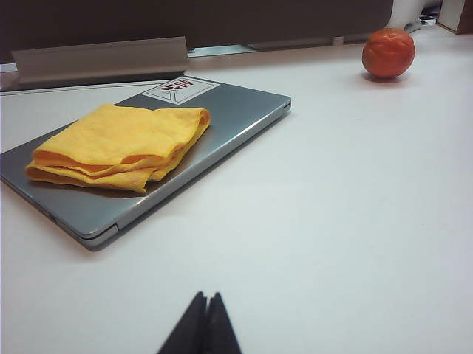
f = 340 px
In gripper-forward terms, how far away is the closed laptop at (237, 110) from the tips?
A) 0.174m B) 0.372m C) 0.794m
B
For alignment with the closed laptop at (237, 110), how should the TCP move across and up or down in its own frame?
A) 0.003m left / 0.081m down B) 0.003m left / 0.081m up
A
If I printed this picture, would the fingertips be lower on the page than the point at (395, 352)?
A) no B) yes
A
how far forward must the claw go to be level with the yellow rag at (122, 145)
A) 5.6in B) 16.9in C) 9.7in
C
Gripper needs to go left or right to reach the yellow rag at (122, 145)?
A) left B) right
A
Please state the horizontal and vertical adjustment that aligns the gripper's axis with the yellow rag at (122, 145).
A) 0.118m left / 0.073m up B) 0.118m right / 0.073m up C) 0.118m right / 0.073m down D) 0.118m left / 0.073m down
D
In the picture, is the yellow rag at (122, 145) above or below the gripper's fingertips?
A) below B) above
B
